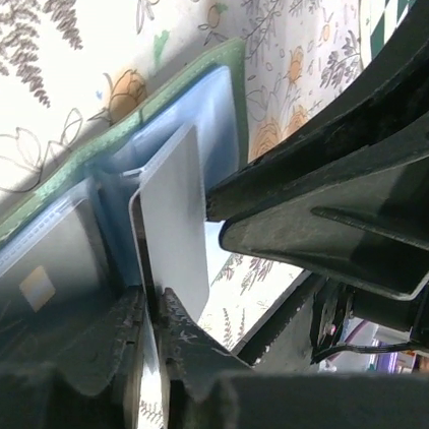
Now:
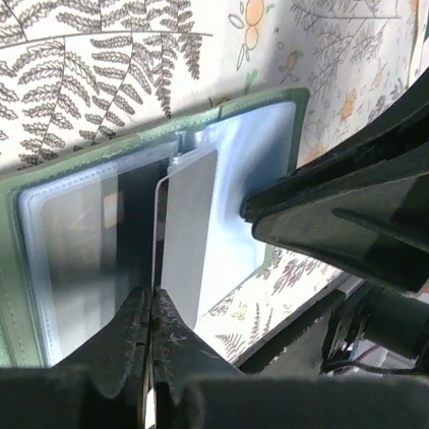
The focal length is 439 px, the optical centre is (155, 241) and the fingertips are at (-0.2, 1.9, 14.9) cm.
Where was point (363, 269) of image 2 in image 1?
[349, 273]
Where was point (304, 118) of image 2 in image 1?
[244, 86]
